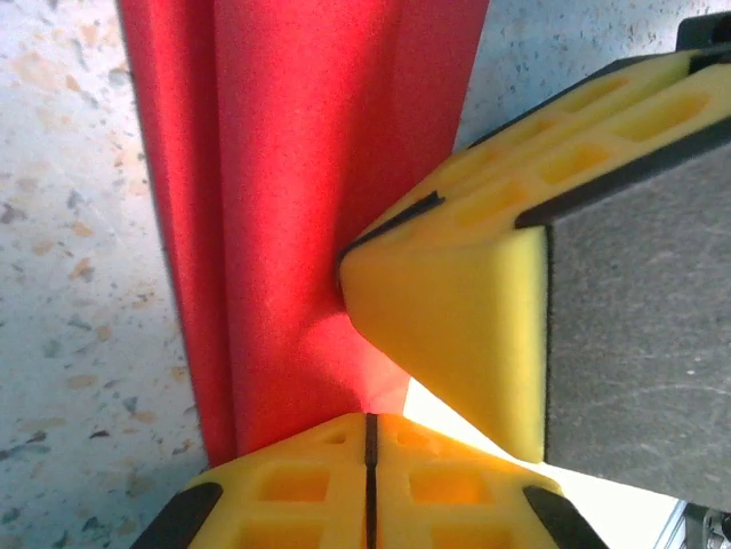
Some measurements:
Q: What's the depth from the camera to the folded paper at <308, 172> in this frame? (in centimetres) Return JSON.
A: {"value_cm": 7.2}
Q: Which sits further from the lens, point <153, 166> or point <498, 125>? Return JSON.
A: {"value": "point <498, 125>"}
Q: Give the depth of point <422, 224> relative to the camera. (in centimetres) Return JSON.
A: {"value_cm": 7.0}
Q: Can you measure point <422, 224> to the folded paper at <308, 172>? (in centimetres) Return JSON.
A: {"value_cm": 2.0}
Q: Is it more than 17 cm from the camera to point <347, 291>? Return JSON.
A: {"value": false}
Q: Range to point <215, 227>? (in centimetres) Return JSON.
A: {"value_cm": 6.8}
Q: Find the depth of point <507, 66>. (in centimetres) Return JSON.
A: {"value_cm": 10.4}
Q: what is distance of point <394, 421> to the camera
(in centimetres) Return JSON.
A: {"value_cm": 8.4}
